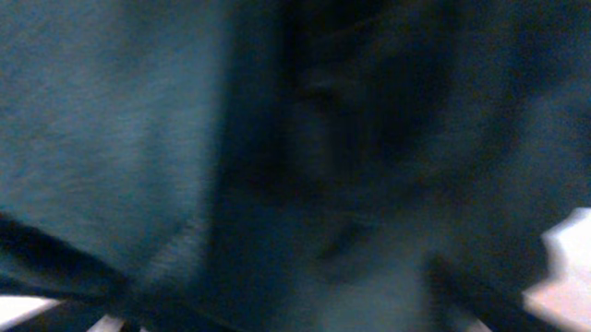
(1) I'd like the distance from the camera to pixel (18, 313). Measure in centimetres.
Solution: 15.7 cm
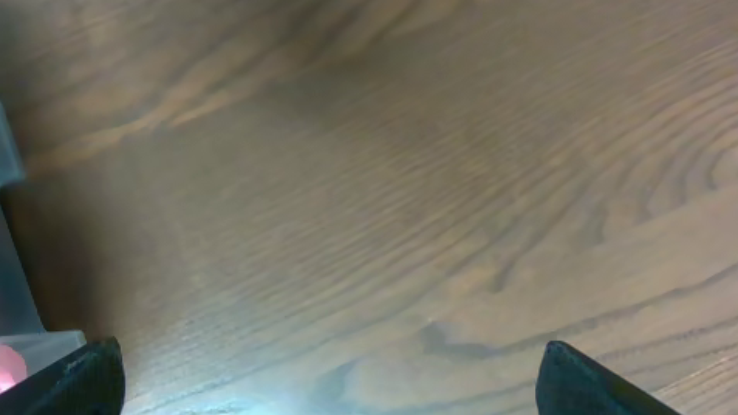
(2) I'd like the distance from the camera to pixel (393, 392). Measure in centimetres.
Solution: 31.6 cm
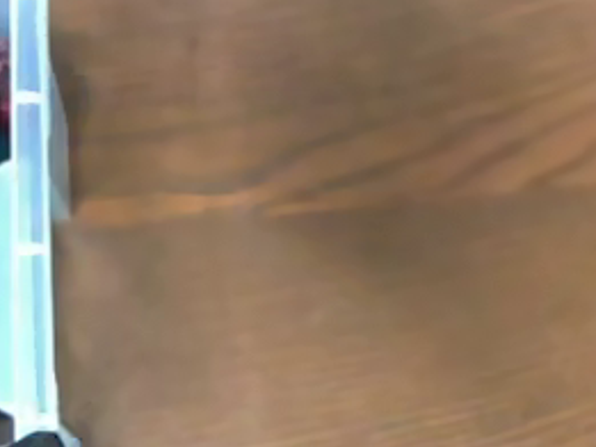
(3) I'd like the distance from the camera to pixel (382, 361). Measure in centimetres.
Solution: 36.5 cm
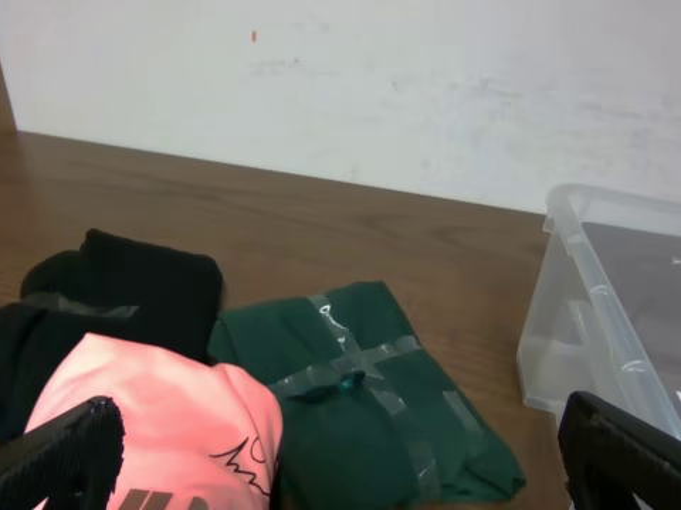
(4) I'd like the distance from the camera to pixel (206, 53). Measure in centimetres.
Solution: 56.5 cm
